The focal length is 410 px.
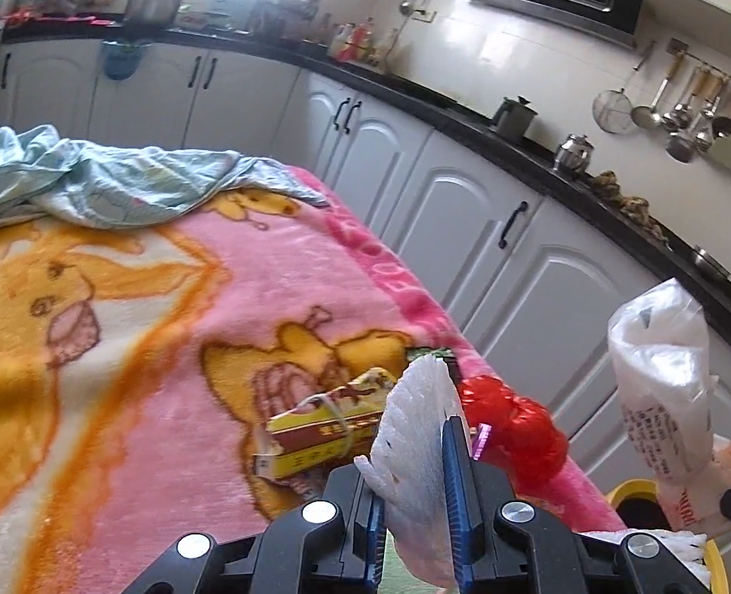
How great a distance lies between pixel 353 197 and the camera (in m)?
1.355

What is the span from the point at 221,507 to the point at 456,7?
2128 mm

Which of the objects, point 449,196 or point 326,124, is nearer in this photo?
point 449,196

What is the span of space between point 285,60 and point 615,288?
150.4 centimetres

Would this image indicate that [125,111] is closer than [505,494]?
No

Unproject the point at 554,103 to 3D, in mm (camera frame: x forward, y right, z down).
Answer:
(1306, 689, -759)

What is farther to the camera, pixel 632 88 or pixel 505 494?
pixel 632 88

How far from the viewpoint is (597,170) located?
3.958 ft

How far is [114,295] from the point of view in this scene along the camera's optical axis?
1.007ft

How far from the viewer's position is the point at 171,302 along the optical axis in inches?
12.93

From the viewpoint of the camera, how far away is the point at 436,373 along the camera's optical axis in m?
0.122

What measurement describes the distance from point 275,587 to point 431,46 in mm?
2130

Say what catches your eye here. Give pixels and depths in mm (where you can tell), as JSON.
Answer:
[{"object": "white foam net", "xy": [417, 442]}, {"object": "pink blanket", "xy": [103, 422], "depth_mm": 214}]

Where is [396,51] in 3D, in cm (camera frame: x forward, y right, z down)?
(187.8, 12.7, -130.4)

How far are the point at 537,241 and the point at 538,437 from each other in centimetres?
68.1

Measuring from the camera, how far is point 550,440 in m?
0.288

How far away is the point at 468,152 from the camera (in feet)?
3.264

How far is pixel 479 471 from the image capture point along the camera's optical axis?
88 millimetres
